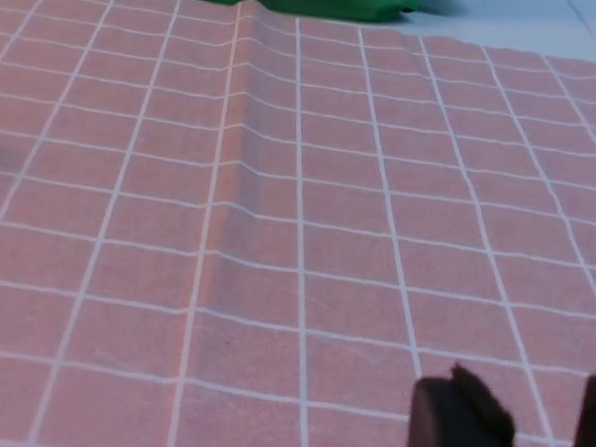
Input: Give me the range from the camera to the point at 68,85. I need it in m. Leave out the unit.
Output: 0.495
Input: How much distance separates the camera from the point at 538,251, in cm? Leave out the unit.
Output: 44.4
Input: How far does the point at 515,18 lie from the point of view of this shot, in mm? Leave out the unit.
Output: 753
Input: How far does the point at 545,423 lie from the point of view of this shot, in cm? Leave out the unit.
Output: 34.0
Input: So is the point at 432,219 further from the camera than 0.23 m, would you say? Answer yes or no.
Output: yes
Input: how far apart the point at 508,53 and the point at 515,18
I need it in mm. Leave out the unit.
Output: 94
